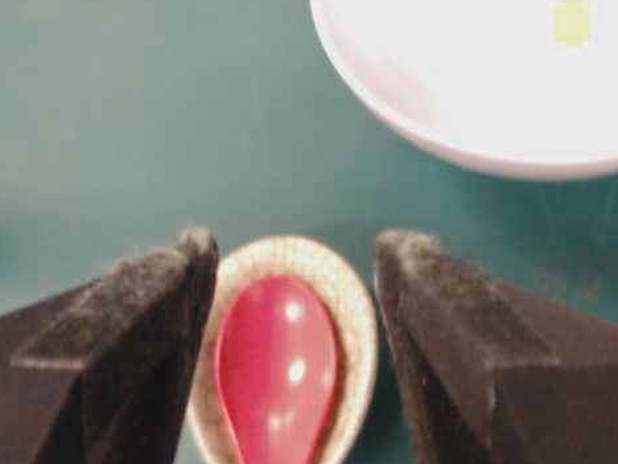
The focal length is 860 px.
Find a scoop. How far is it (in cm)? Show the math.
Position in the image: (276, 352)
Opposite edges: (219, 391), (333, 391)
Apparent span = 333 - 219 = 114 px
True span: about 3.7 cm
Distance = focal length * true span / apparent span = 860 * 3.7 / 114 = 27.9 cm
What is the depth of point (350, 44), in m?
0.287
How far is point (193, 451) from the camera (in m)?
0.290
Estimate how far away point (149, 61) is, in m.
0.377
